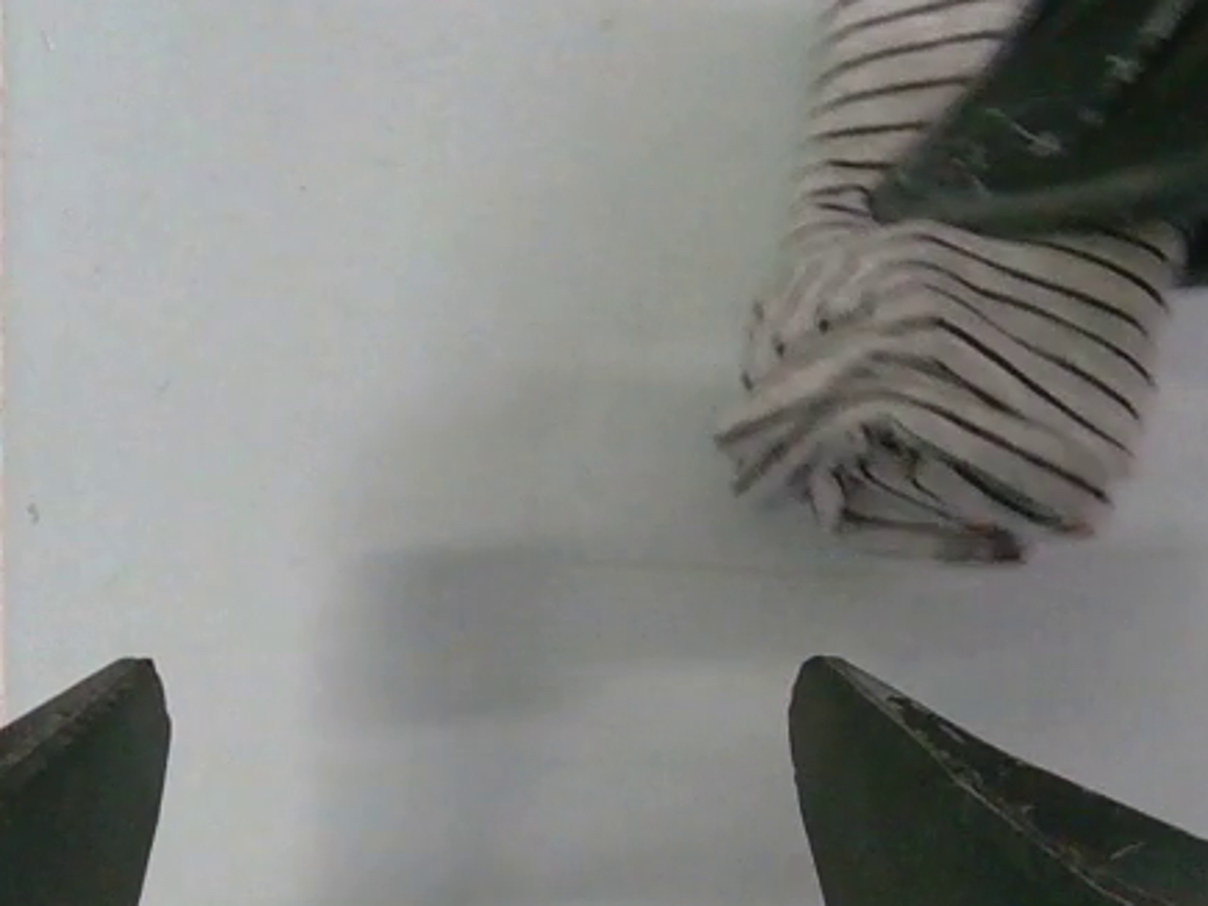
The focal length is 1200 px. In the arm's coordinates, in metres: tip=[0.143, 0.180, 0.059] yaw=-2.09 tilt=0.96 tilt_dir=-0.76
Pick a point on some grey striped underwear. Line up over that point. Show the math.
Grey striped underwear: pixel (951, 346)
Going straight down, the gripper lands at: (380, 662)
Gap right in the image ≈ 0.071 m
Gap up in the image ≈ 0.047 m
Image right, in the arm's axes = (cos(yaw), sin(yaw)) = (cos(-2.09), sin(-2.09)) = (-0.496, -0.868)
Image up, in the arm's axes = (-sin(yaw), cos(yaw)) = (0.868, -0.496)
Move = gap right × image right + gap up × image up = 0.071 × (-0.496, -0.868) + 0.047 × (0.868, -0.496) = (0.006, -0.085) m
Target = tip + move = (0.143, 0.180) + (0.006, -0.085) = (0.149, 0.095) m
Length of the move = √(0.006² + (-0.085)²) = 0.085 m
Already lined up (within 0.02 m)? 0.085 ≥ 0.02, so no
